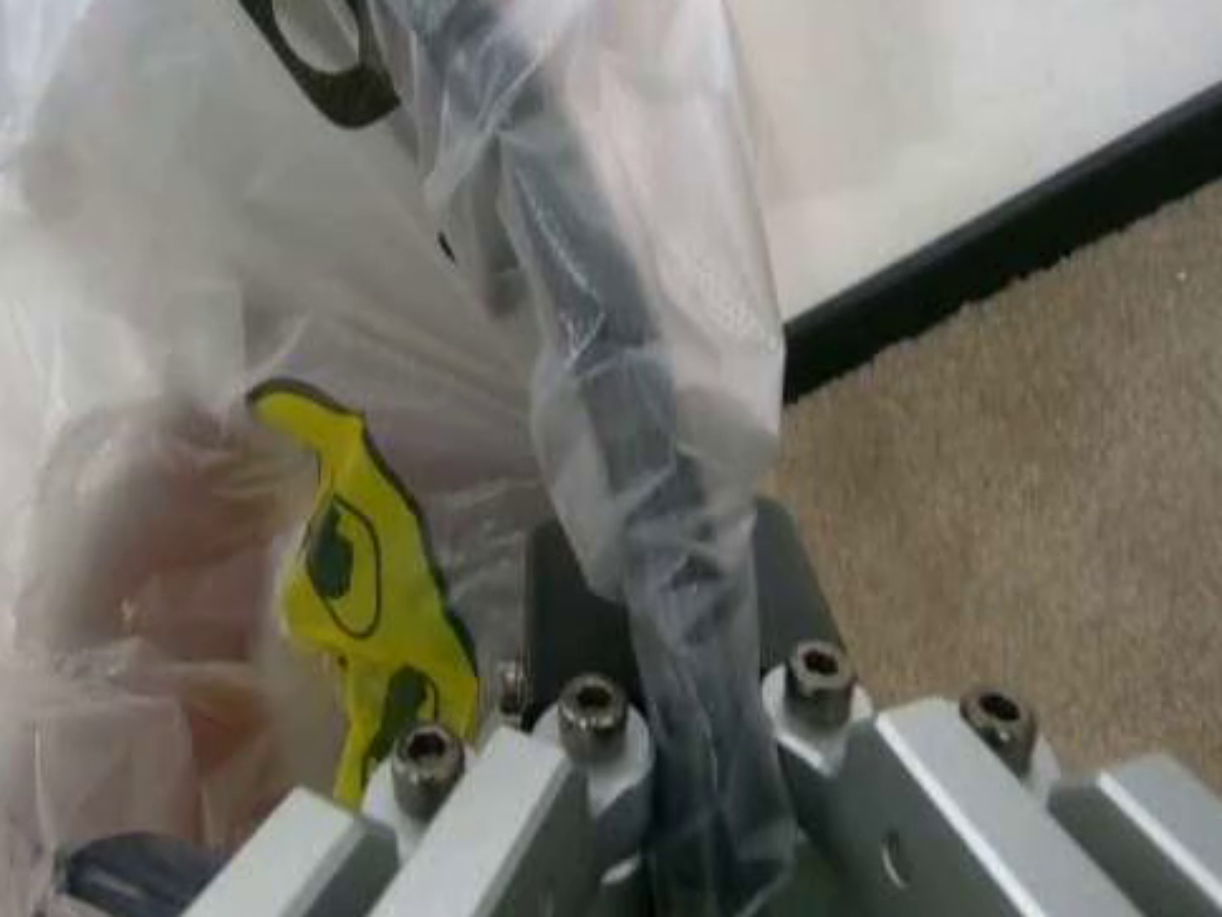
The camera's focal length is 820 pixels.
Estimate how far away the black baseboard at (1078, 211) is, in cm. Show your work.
Actual size: about 4.4 cm
Opposite edges: (1058, 175), (1094, 239)
Size in pixels = sqrt((1094 - 1058)^2 + (239 - 175)^2) = 73 px
Depth = focal length * actual size / size in pixels = 820 * 4.4 / 73 = 49.4 cm
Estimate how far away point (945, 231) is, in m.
0.511
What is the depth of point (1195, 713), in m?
0.386
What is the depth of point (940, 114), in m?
0.466
